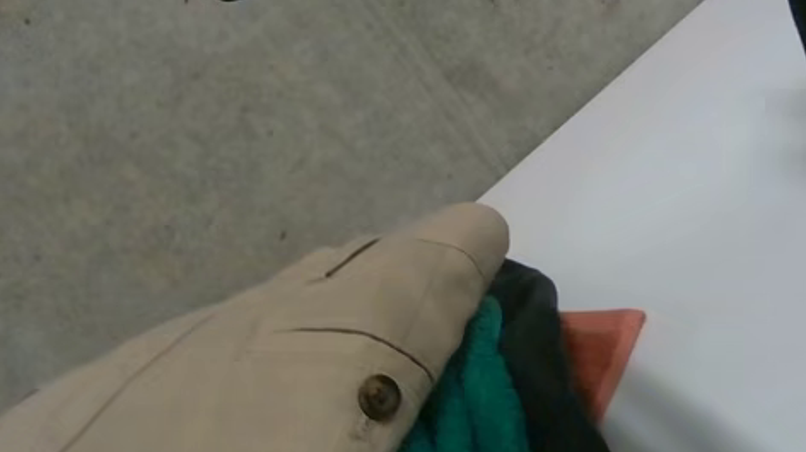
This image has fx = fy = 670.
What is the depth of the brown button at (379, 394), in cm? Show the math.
Actual size ≈ 1.5 cm
Opposite edges: (379, 374), (379, 420)
Apparent size = 420 − 374 = 46 px
Depth = focal length × actual size ÷ apparent size = 670 × 1.5 ÷ 46 = 21.8 cm
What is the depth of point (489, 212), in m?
0.329
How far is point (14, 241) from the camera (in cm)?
55.5
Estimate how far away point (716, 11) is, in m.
0.712
